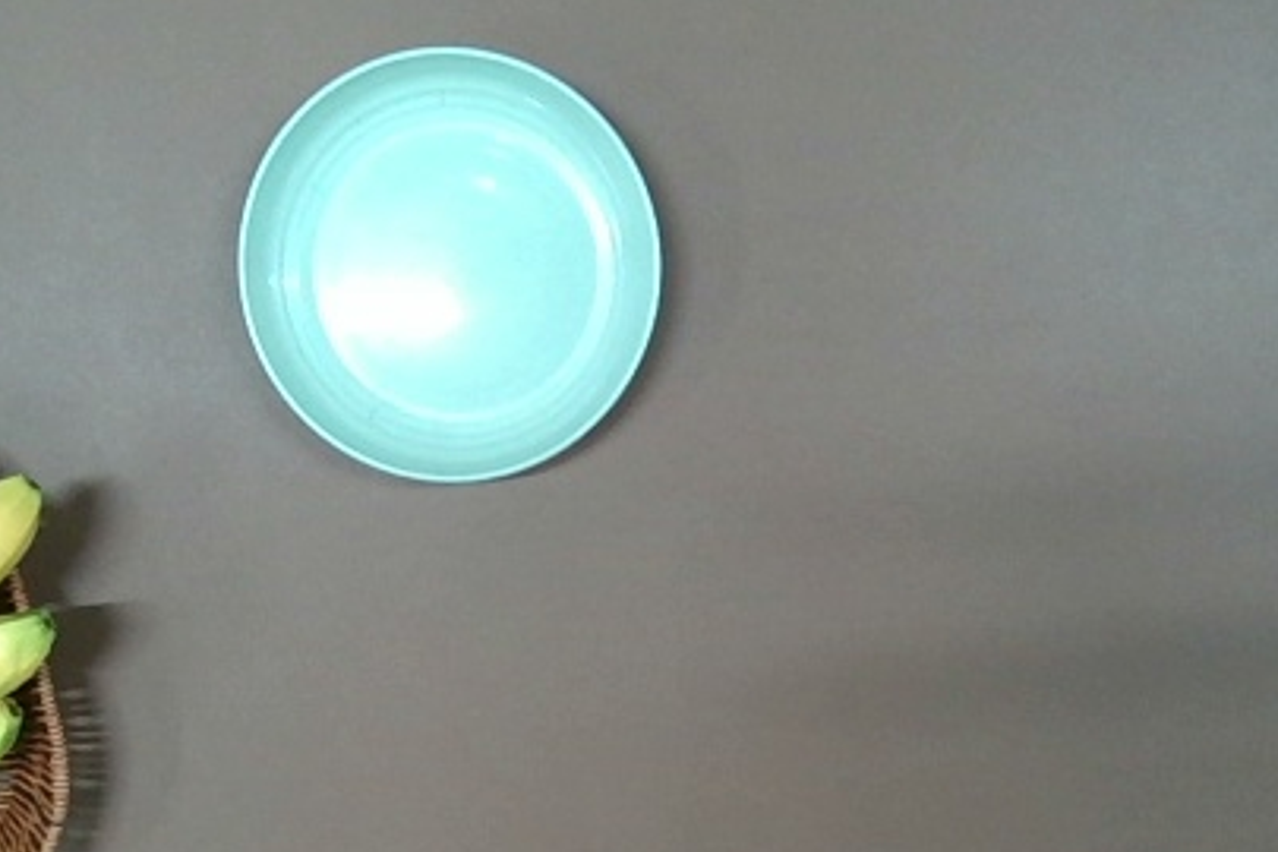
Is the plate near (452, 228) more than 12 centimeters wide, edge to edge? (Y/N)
Y
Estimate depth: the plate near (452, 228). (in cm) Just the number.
59
